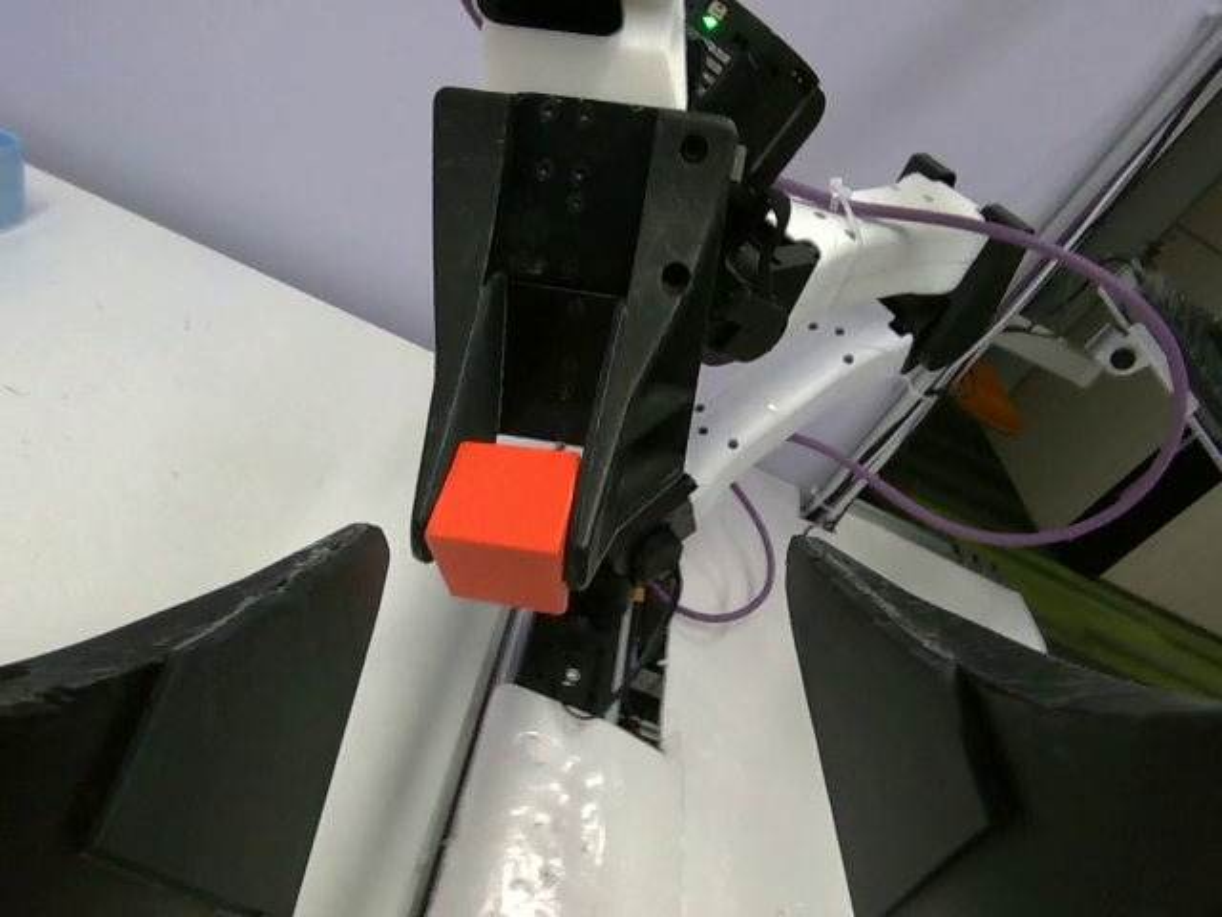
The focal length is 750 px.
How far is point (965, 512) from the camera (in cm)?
325.5
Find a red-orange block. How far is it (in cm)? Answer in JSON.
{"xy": [499, 526], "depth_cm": 16.4}
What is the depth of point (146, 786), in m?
0.08
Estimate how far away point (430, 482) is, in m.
0.17
